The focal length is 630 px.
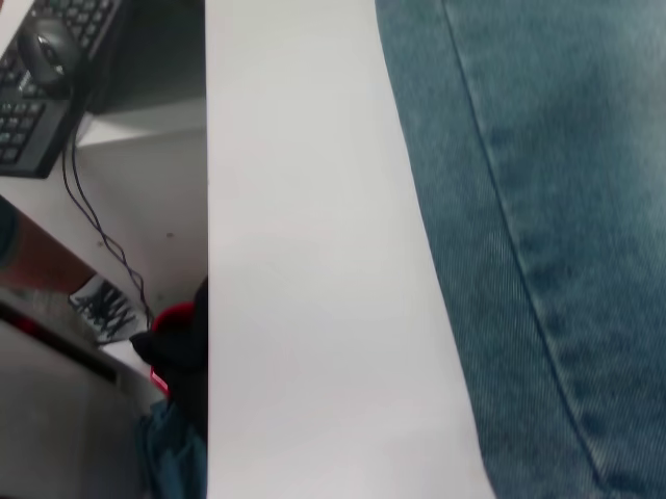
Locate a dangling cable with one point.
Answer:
(99, 230)

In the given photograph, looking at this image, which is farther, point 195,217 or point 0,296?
point 195,217

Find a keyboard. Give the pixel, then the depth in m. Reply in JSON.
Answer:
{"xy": [42, 94], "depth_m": 0.657}

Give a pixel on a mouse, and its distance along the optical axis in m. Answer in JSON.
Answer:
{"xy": [51, 47], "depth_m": 0.649}

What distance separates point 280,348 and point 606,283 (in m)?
0.12

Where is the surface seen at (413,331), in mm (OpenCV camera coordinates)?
(28, 30, 239)

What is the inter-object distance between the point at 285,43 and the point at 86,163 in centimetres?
41.1

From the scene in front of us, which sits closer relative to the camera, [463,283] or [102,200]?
[463,283]

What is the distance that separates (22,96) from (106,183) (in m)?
0.12

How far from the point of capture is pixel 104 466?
0.60 meters

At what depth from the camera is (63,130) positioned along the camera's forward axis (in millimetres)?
643

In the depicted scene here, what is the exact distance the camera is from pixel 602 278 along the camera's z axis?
22.9 cm

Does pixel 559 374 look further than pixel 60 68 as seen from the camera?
No

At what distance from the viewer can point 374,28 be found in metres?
0.32

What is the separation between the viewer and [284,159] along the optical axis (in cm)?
29.7

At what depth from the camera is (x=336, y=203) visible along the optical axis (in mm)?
277

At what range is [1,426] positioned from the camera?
0.49 meters

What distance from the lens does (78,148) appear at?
652 mm

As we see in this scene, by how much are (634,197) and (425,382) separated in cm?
10.6

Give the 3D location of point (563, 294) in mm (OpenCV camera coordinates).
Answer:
(81, 16, 229)
